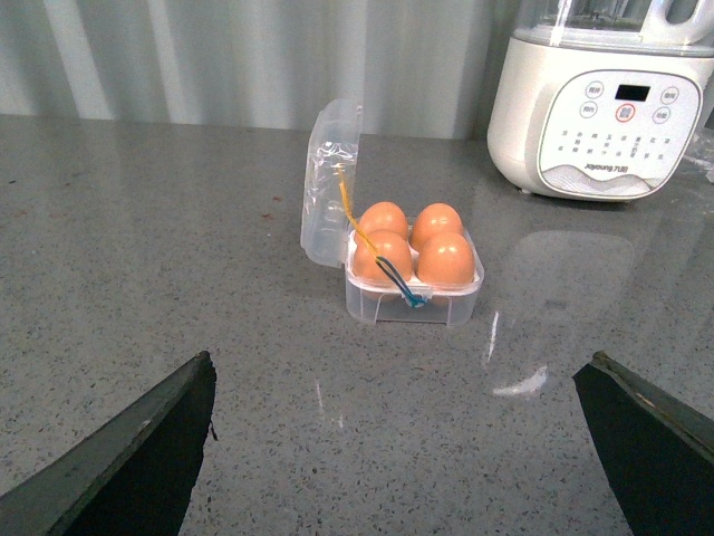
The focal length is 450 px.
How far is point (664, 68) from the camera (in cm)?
43.5
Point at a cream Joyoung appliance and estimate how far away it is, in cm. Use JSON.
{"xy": [598, 105], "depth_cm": 45.5}
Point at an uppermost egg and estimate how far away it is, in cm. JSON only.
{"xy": [437, 218], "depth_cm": 35.0}
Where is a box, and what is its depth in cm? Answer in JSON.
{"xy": [328, 245], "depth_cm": 30.4}
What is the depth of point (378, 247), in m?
0.311
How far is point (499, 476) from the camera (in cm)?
22.9
